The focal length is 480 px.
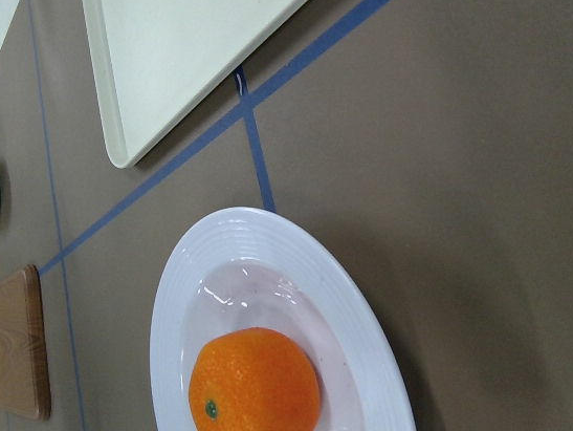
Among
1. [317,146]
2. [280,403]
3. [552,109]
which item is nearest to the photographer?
[552,109]

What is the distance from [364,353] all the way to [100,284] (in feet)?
1.269

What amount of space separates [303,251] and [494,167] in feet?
0.300

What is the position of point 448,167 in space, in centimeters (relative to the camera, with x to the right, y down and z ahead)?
(7.1, -2.1, 21.4)

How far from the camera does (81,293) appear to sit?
22.09 inches

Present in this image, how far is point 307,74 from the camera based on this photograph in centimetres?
27.5

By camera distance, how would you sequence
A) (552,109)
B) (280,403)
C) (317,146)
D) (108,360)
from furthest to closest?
(108,360) → (317,146) → (280,403) → (552,109)

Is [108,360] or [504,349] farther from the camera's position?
[108,360]

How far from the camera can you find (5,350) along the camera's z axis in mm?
796

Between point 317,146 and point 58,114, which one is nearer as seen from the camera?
point 317,146

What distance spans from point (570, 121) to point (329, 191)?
121 millimetres

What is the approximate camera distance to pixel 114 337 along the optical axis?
1.617 feet

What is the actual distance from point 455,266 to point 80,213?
46.2cm

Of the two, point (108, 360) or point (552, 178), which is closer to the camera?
point (552, 178)

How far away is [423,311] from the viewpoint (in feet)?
0.741

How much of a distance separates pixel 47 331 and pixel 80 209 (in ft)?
0.730

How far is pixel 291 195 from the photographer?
0.289 meters

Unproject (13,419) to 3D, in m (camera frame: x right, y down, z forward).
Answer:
(-0.477, 0.356, 0.836)

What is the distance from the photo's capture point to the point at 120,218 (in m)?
0.471

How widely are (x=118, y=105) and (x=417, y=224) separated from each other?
33.8 centimetres

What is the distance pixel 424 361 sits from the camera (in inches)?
8.93

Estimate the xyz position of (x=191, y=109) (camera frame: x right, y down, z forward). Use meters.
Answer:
(-0.070, -0.077, 0.352)

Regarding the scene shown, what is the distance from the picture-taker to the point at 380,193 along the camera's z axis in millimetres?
241
